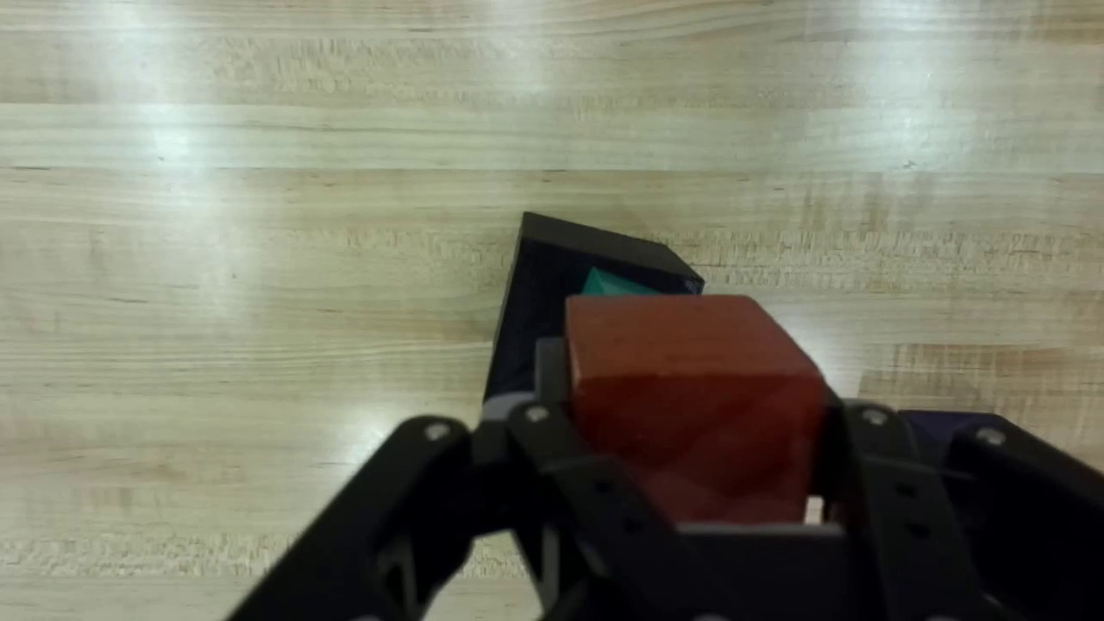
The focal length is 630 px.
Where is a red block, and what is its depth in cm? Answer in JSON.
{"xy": [699, 385], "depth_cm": 12.8}
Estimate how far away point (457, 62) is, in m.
0.264
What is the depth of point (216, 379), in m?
0.304
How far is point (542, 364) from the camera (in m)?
0.146
